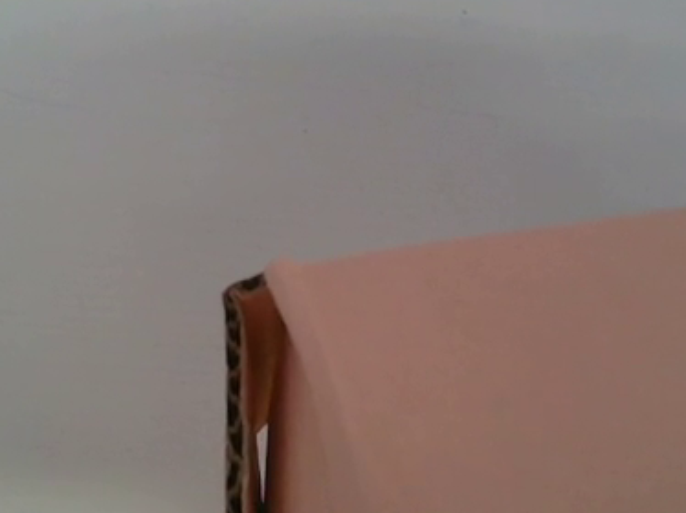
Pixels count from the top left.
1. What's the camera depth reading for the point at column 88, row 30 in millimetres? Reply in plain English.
Looks like 239 millimeters.
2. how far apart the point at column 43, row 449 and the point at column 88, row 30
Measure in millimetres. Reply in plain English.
Just about 139 millimeters.
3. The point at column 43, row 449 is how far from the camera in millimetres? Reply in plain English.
186 millimeters, roughly.
